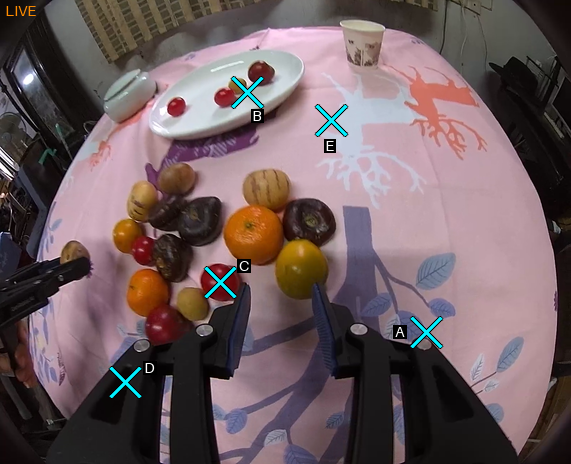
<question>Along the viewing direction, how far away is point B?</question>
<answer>0.284m</answer>
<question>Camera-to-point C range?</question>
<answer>0.161m</answer>
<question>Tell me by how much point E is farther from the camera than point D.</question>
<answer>0.187m</answer>
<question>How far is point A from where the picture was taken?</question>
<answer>0.136m</answer>
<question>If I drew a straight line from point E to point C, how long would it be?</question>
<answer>0.216m</answer>
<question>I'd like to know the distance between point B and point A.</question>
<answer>0.372m</answer>
